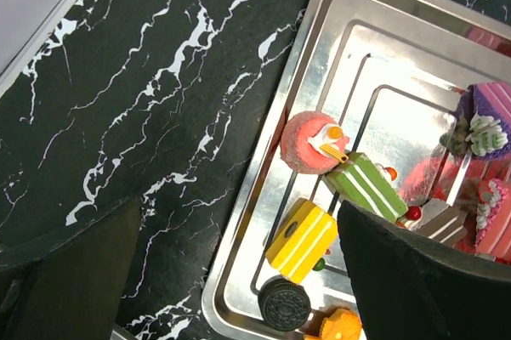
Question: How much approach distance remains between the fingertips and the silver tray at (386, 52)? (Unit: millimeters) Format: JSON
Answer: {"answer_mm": 188}

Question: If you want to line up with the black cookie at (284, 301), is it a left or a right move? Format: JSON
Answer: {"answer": "right"}

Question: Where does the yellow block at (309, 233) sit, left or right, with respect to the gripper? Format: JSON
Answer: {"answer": "right"}

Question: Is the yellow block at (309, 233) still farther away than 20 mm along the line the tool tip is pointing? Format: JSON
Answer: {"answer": true}

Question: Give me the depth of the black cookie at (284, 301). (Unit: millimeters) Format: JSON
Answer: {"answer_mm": 294}

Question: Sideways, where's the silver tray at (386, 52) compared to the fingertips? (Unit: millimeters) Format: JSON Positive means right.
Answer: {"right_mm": 131}

